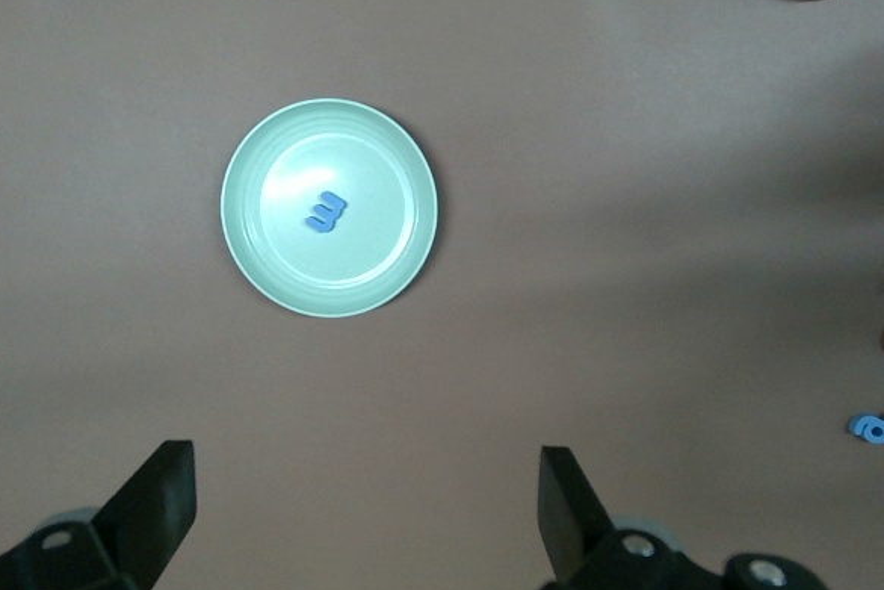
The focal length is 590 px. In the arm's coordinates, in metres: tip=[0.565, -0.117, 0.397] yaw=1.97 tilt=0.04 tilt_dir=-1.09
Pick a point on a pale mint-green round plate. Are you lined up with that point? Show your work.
Pale mint-green round plate: pixel (328, 186)
Going straight down, the gripper lands at: (411, 283)
Gap right in the picture ≈ -0.076 m
Gap up in the picture ≈ 0.090 m
Picture right, in the arm's axes = (cos(yaw), sin(yaw)) = (cos(1.97), sin(1.97)) = (-0.389, 0.921)
Picture up, in the arm's axes = (-sin(yaw), cos(yaw)) = (-0.921, -0.389)
Move = gap right × picture right + gap up × picture up = -0.076 × (-0.389, 0.921) + 0.090 × (-0.921, -0.389) = (-0.053, -0.105) m
Target = tip + move = (0.565, -0.117) + (-0.053, -0.105) = (0.512, -0.222) m
Length of the move = √((-0.053)² + (-0.105)²) = 0.118 m
Lined up (within 0.02 m)? 0.118 ≥ 0.02, so no
